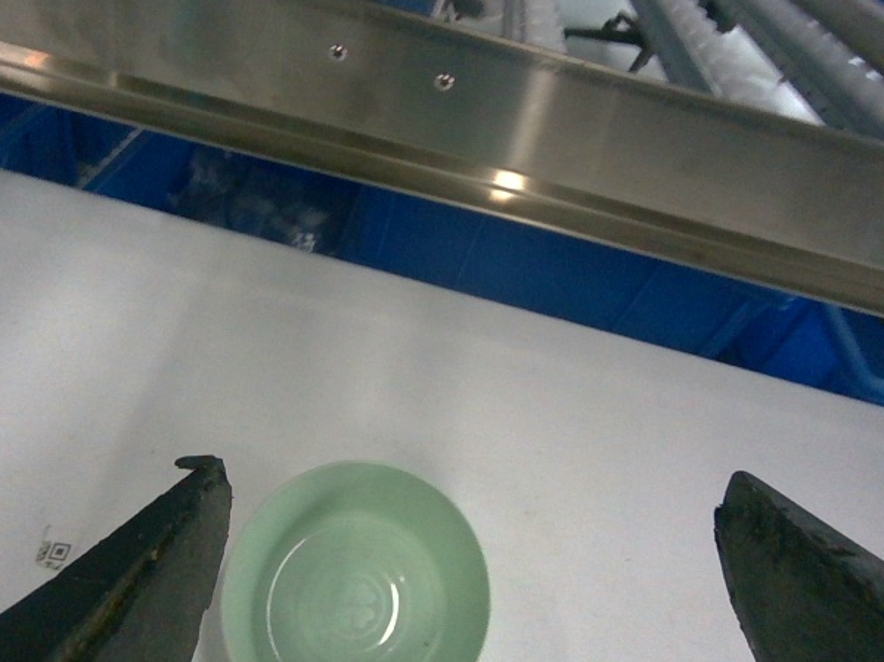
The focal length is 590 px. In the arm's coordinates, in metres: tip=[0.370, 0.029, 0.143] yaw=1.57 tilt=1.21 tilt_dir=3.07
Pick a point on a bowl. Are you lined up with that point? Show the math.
Bowl: at (354, 596)
Going straight down, the gripper lands: below the picture
Offset right in the picture ≈ -0.004 m
Offset up in the picture ≈ 0.042 m
Picture right, in the arm's axes = (cos(yaw), sin(yaw)) = (cos(1.57), sin(1.57)) = (0.001, 1.000)
Picture up, in the arm's axes = (-sin(yaw), cos(yaw)) = (-1.000, 0.001)
Move = offset right × picture right + offset up × picture up = -0.004 × (0.001, 1.000) + 0.042 × (-1.000, 0.001) = (-0.042, -0.004) m
Target = tip + move = (0.370, 0.029) + (-0.042, -0.004) = (0.328, 0.025) m
Distance to move = √((-0.042)² + (-0.004)²) = 0.042 m
Lined up (within 0.02 m)? 0.042 ≥ 0.02, so no
